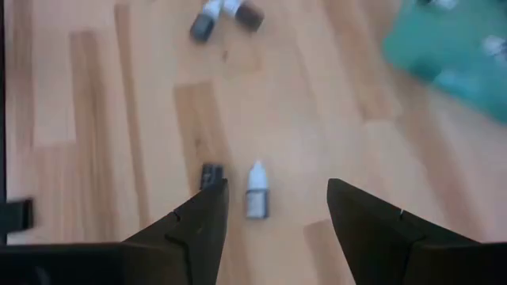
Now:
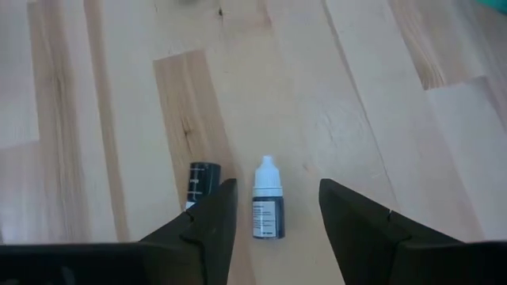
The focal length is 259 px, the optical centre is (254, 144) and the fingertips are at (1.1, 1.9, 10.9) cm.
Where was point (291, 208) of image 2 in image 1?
[275, 197]
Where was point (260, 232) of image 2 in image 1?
[251, 214]
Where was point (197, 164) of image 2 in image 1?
[208, 164]
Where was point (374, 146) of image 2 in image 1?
[331, 158]
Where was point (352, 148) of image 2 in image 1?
[317, 159]
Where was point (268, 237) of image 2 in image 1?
[257, 217]
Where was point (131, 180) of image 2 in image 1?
[152, 175]
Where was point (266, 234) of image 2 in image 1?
[256, 216]
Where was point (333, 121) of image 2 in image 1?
[304, 140]
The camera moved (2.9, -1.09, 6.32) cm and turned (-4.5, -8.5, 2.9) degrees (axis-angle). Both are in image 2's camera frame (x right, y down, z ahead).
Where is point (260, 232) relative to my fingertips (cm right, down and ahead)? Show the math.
Match in image 1: (251, 214)
Lens distortion: small
With the camera's turn undone = (251, 214) rotated by (4.5, 8.5, -2.9) degrees = (292, 192)
Shift in y = 192 − 232 = -40 px
Pixels from centre = 192 − 144 = 48 px
Depth = (focal length × move down − pixels from centre × move ahead) / shift = (259 × (-1.09) − 48 × 6.32) / (-40) = (-282.31 − 303.36) / (-40) = -585.67 / (-40) = 14.6 cm
Right of the camera = (x − centre x) × depth / focal length = (260 − 254) × 14.6 / 259 = 0.3 cm
Down from the camera = (y − centre y) × depth / focal length = (232 − 144) × 14.6 / 259 = 5.0 cm
Offset = (right, down, depth) − fingertips = (0.3, 5.0, 14.6) − (1.1, 1.9, 10.9) = (-0.8, 3.1, 3.7) cm
Would closing now pinch that exact spot? no
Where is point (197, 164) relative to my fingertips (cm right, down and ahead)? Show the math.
Match in image 1: (208, 164)
Lens distortion: small
With the camera's turn undone = (208, 164) rotated by (4.5, 8.5, -2.9) degrees = (248, 145)
Shift in x = 248 − 197 = 51 px
Pixels from centre = 248 − 254 = -6 px
Depth = (focal length × move right − pixels from centre × move ahead) / shift = (259 × 2.9 − (-6) × 6.32) / 51 = (751.1 − (-37.92)) / 51 = 789.02 / 51 = 15.5 cm
Right of the camera = (x − centre x) × depth / focal length = (197 − 254) × 15.5 / 259 = -3.4 cm
Down from the camera = (y − centre y) × depth / focal length = (164 − 144) × 15.5 / 259 = 1.2 cm
Offset = (right, down, depth) − fingertips = (-3.4, 1.2, 15.5) − (1.1, 1.9, 10.9) = (-4.5, -0.7, 4.6) cm
Would closing now pinch that exact spot? no
